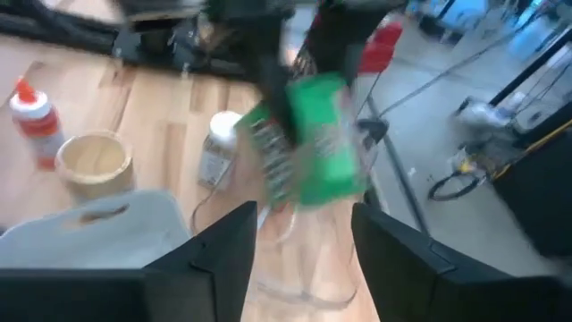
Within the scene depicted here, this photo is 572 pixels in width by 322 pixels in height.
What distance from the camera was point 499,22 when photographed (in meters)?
4.28

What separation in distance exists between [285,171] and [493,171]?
2.50 meters

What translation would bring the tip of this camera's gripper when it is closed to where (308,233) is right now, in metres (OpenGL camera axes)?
(0.025, -0.082, -0.304)

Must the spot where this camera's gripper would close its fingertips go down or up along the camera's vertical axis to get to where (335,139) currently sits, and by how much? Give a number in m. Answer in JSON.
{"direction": "up", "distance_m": 0.032}

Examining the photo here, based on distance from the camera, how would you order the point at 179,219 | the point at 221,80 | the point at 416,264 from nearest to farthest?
the point at 416,264 → the point at 179,219 → the point at 221,80

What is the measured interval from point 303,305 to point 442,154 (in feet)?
7.20

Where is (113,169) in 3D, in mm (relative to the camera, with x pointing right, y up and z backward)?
(-155, -6, -263)

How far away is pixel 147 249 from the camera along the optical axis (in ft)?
1.07

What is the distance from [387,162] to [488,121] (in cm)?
124.3

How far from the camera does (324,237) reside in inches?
16.51

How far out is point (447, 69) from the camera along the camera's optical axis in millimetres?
3217

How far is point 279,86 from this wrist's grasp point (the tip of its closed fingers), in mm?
78

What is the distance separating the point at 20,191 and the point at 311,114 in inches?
13.95

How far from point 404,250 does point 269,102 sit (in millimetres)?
120

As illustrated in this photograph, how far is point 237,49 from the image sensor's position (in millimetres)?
162

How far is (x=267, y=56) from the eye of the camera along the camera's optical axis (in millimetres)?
151

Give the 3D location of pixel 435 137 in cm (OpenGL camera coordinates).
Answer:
(121.0, 20.7, -230.2)

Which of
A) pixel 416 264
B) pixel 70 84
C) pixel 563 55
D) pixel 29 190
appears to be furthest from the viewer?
pixel 563 55

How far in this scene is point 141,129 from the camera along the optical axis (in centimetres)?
42.5

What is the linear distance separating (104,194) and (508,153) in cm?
291.3

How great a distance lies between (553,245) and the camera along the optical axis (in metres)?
1.80

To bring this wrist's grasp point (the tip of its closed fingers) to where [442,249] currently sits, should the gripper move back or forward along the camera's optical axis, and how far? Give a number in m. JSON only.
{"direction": "back", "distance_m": 0.041}

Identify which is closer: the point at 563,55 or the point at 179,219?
the point at 179,219

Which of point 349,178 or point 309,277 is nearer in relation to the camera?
point 349,178

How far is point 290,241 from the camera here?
1.305 ft

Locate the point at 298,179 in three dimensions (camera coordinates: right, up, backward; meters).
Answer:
(0.009, -0.010, -0.181)

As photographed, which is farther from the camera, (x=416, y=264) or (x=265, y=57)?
(x=265, y=57)
